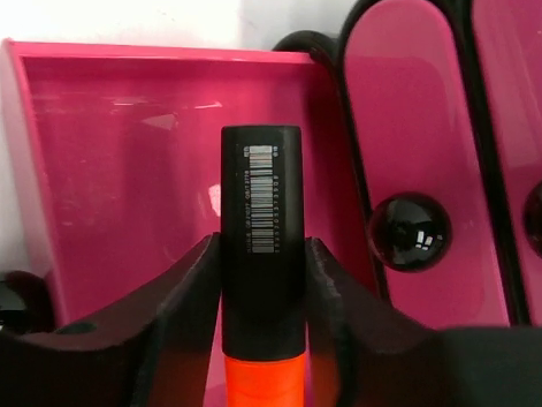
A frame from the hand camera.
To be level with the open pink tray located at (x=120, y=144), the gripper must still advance 5.4 cm.
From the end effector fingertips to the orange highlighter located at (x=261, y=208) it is 2.1 cm.
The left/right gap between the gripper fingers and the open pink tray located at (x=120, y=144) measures 6.1 cm to the left.
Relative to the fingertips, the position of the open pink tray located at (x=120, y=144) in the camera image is higher.
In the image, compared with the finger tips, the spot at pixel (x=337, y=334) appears lower.
